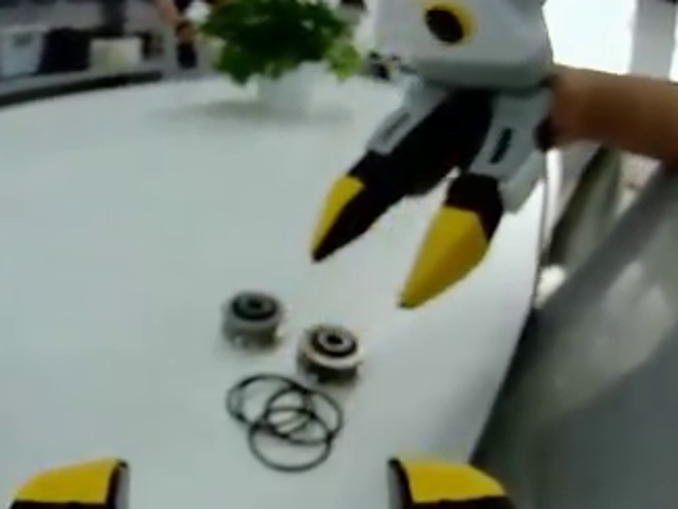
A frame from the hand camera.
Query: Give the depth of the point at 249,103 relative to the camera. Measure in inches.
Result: 40.6in
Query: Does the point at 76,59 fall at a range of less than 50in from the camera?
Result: no
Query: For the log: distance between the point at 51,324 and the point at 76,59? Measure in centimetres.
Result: 243.0cm
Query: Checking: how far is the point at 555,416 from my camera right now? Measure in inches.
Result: 10.2in
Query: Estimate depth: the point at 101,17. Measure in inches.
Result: 87.8in
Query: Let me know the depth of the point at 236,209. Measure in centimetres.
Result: 46.6cm
